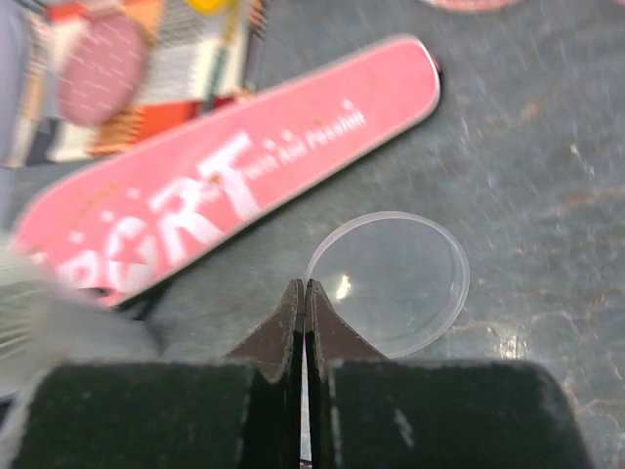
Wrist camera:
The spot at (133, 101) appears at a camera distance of 599 millimeters.
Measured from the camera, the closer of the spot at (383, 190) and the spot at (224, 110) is the spot at (383, 190).
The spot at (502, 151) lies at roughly 380 millimeters from the camera.
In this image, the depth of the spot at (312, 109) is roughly 444 millimeters.
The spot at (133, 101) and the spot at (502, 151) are 537 millimeters apart.
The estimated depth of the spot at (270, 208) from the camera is 451 millimeters.
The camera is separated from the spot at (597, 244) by 335 millimeters.
